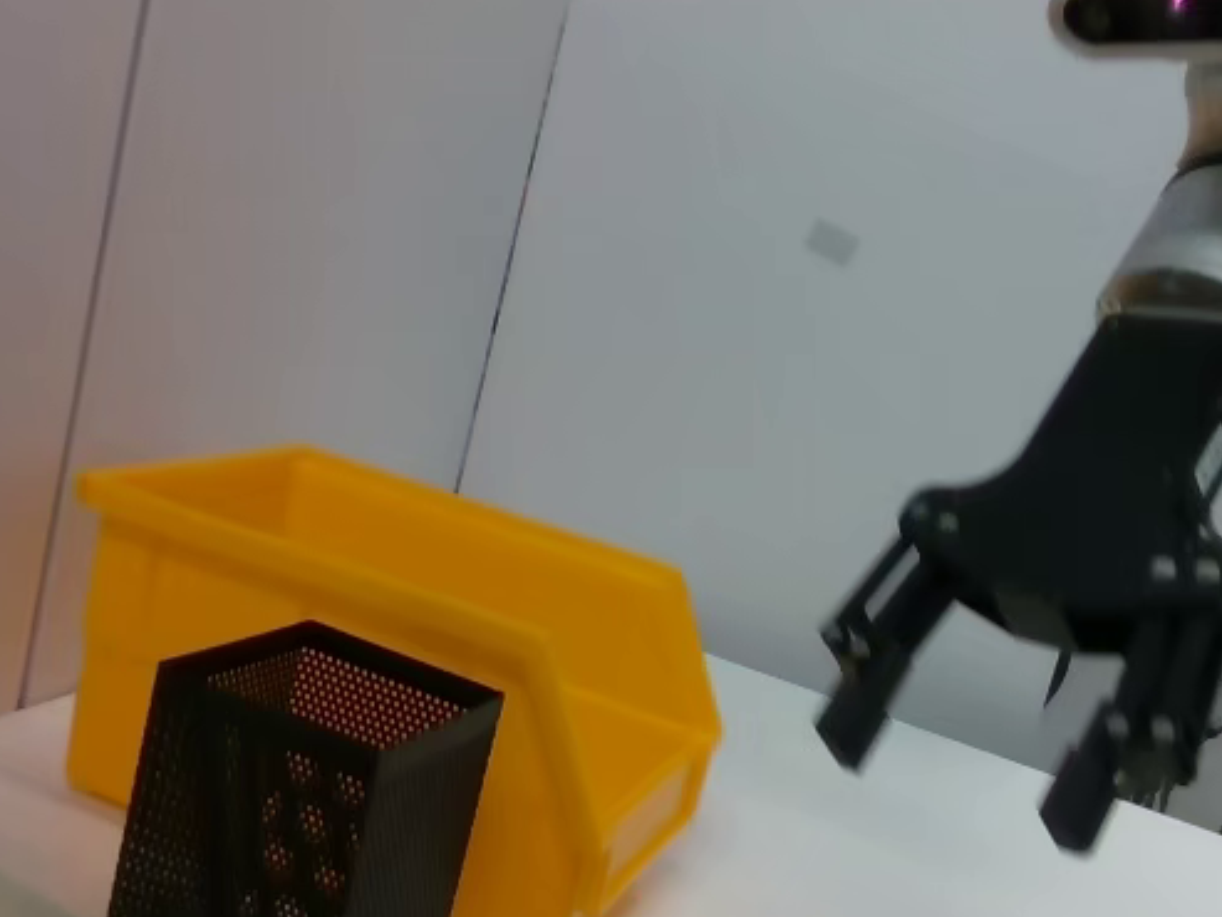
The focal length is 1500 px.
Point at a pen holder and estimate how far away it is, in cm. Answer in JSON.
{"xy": [316, 759], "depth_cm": 39.0}
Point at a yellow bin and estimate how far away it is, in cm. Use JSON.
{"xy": [221, 548], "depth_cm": 51.0}
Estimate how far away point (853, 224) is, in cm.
93.4
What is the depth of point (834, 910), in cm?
62.3
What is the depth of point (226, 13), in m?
0.616
